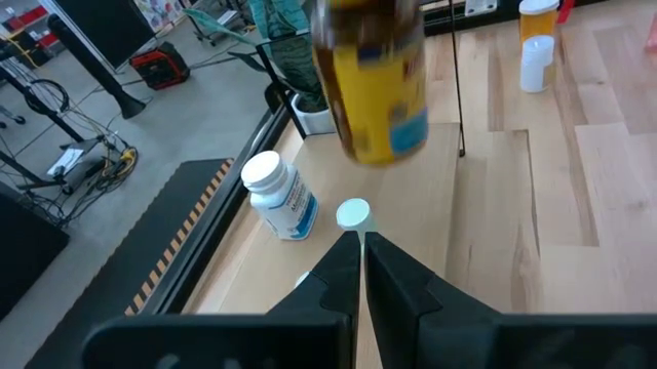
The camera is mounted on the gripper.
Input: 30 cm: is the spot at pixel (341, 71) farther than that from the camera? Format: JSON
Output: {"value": false}
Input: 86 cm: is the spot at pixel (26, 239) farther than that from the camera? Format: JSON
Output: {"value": true}
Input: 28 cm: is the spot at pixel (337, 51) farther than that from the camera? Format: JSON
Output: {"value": false}
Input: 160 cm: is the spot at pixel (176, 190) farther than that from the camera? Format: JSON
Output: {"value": true}
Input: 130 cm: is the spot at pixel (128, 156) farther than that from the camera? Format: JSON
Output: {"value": true}
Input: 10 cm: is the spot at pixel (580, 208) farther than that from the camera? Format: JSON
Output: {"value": true}
